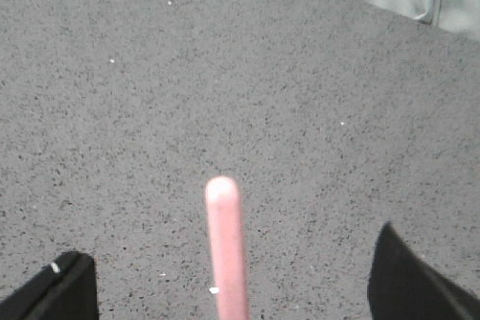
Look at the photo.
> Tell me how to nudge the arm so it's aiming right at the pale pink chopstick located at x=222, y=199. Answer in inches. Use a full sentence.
The alignment correction needed for the pale pink chopstick in the end effector's frame is 0in left and 1in up.
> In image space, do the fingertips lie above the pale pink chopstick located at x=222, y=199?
No.
